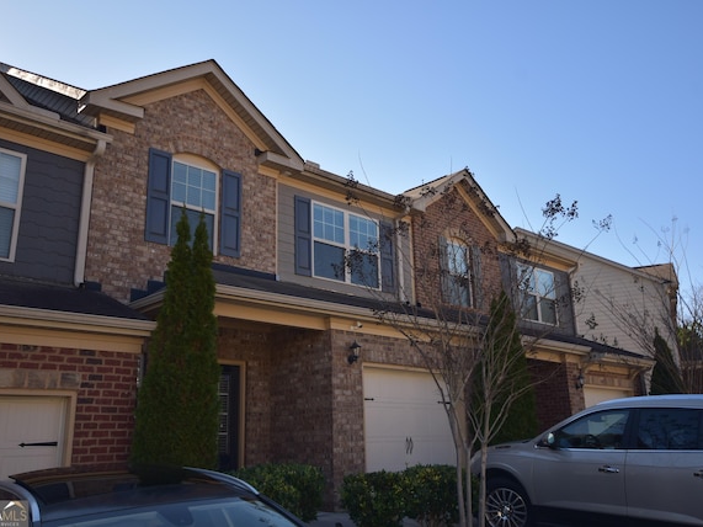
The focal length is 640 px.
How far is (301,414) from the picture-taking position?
10.5 metres

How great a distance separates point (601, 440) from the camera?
761 cm

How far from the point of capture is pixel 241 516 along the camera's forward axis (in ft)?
11.4

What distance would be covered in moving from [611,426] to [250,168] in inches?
305

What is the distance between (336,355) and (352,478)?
295 centimetres

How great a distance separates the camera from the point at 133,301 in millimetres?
9725

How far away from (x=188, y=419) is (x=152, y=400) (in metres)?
0.50

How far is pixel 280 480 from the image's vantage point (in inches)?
287

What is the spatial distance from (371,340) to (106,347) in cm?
436

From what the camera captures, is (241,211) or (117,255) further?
(241,211)

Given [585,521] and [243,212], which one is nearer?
[585,521]

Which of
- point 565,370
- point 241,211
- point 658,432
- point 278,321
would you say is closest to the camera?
point 658,432

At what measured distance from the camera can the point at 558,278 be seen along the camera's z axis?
1869 cm

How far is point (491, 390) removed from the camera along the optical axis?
25.2 feet

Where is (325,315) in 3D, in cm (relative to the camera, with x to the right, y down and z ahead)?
(-42, 84, 1030)

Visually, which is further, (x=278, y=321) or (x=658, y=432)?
(x=278, y=321)

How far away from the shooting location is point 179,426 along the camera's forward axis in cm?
750

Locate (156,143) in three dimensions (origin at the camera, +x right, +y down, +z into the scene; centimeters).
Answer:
(-335, -207, 1101)

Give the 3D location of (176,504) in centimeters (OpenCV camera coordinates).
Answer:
(-87, 119, 316)

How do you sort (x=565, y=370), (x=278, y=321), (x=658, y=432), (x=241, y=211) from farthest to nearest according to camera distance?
1. (x=565, y=370)
2. (x=241, y=211)
3. (x=278, y=321)
4. (x=658, y=432)

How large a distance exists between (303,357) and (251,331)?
3.85 ft

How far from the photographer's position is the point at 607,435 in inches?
298

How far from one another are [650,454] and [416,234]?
8.10 meters
